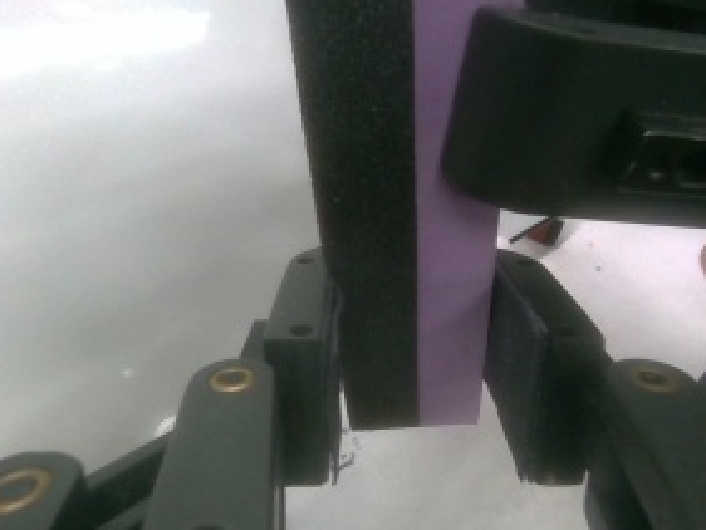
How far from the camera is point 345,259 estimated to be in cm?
8.1

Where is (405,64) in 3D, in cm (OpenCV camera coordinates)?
(0.6, -2.4, 6.6)

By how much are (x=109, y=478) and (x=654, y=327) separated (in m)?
0.297

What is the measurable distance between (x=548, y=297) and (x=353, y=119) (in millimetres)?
41

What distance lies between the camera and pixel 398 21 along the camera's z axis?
0.206ft

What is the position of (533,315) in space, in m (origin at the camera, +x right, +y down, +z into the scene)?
(0.026, 0.007, 0.077)

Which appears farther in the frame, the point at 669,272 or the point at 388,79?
the point at 669,272

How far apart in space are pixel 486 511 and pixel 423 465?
0.027 metres

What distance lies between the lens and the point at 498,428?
0.227 metres

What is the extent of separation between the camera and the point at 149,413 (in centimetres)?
16.4

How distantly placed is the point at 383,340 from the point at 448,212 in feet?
0.081

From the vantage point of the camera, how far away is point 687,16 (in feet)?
0.362

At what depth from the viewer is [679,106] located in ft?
0.218

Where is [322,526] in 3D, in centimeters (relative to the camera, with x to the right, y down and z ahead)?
(-1.0, 8.9, 18.6)

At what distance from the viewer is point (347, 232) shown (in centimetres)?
7.9

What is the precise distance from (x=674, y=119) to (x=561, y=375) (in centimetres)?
3.5

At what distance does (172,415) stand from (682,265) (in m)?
0.315

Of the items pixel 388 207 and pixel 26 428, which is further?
pixel 26 428

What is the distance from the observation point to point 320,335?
2.84 inches

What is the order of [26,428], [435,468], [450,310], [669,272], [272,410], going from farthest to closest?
[669,272]
[435,468]
[26,428]
[450,310]
[272,410]

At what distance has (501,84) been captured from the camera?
0.238 feet

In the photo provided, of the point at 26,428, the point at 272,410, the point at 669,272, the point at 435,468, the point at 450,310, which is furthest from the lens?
the point at 669,272
